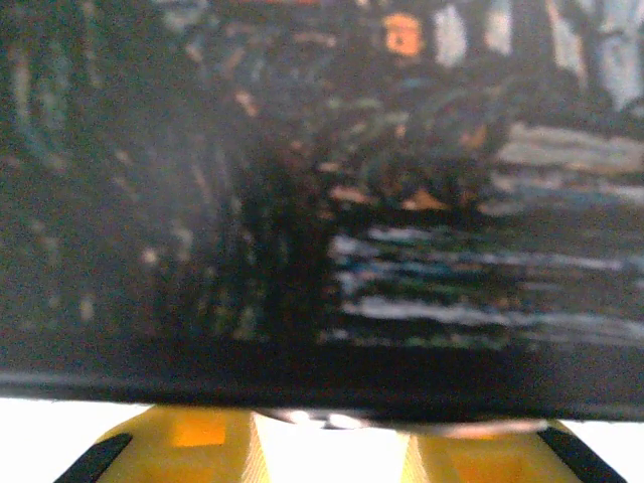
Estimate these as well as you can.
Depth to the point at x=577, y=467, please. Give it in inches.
2.1

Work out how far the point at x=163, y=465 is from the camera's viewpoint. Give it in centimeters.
5.6

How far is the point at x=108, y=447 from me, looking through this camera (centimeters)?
5.8

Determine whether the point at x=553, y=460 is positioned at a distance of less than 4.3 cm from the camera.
Nope.

